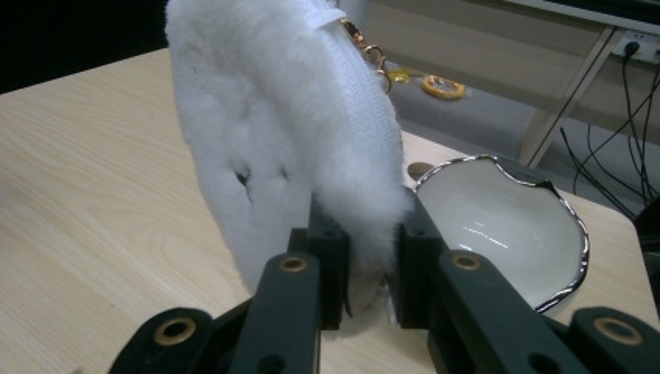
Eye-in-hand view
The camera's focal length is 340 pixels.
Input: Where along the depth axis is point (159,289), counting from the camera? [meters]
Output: Estimated at 0.273 meters.
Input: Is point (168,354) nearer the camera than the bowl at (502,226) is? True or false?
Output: true
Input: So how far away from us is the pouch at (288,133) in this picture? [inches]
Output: About 4.1 inches from the camera.
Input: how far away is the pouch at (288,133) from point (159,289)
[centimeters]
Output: approx 23.2 centimeters
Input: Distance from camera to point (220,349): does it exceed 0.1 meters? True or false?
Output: false
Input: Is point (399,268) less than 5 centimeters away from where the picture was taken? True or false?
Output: false
